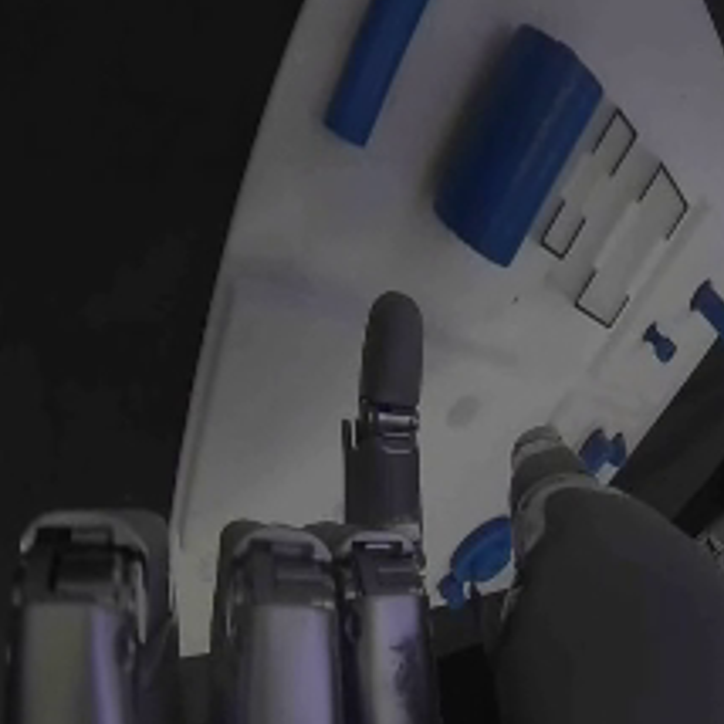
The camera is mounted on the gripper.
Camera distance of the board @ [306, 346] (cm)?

Roughly 16.3 centimetres.

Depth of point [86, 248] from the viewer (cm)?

Roughly 12.9 centimetres.

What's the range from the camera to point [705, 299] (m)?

Roughly 0.245 metres.

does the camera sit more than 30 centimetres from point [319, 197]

No.

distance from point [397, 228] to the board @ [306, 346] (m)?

Roughly 0.048 metres.

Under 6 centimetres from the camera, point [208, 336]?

No.

